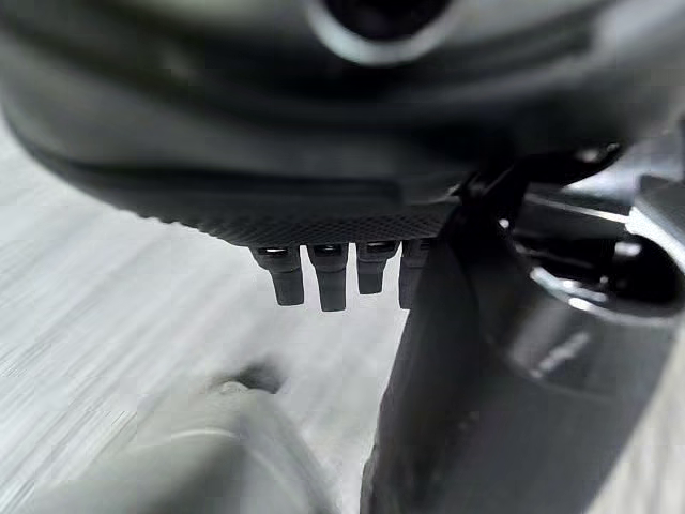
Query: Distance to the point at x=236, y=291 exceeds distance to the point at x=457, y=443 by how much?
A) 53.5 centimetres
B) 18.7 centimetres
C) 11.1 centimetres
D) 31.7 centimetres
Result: A
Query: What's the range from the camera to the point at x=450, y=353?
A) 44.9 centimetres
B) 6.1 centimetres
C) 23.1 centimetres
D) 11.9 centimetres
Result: B
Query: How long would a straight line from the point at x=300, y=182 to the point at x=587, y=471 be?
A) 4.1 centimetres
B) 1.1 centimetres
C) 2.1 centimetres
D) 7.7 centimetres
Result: D
